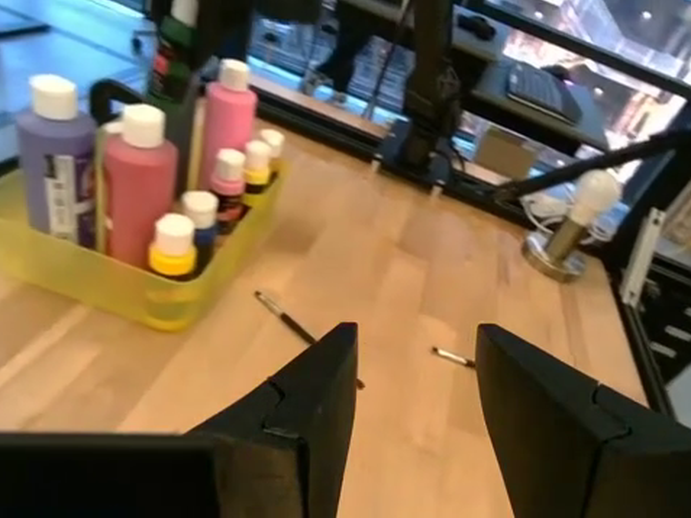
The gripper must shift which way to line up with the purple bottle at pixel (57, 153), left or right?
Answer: left
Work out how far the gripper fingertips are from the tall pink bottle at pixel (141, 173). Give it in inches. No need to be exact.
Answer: approximately 12 inches
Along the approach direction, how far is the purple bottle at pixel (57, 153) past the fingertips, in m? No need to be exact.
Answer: approximately 0.24 metres
